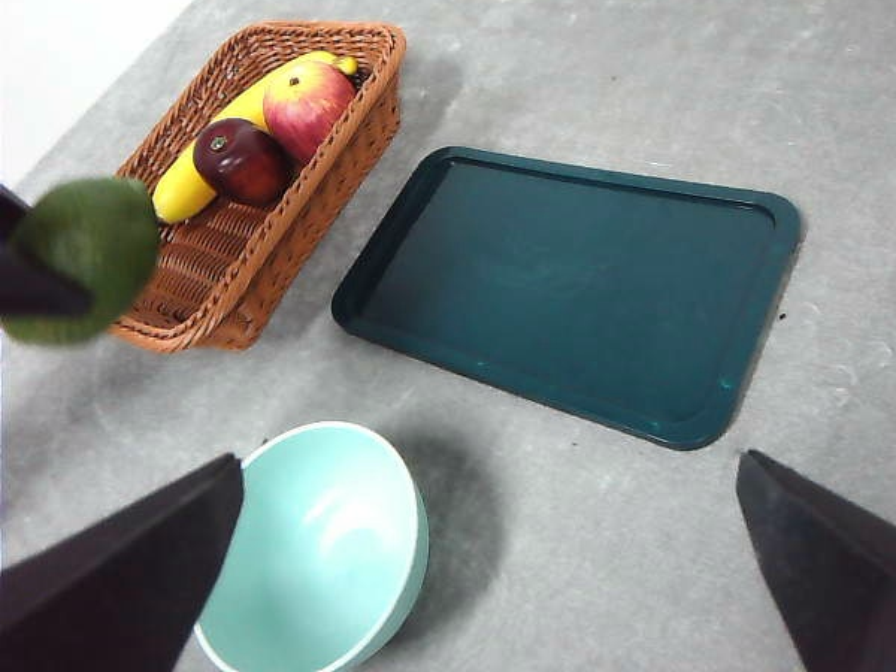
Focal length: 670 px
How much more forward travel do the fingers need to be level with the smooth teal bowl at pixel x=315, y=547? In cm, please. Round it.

19 centimetres in the pointing direction.

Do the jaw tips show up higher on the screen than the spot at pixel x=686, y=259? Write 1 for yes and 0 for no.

0.

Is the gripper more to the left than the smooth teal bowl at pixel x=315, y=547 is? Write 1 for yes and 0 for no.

0

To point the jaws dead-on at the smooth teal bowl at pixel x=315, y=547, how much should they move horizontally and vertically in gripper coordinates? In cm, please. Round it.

You'd move 10 centimetres to the left and 18 centimetres down.

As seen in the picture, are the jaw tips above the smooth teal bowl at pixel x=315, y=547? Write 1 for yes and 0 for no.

1.

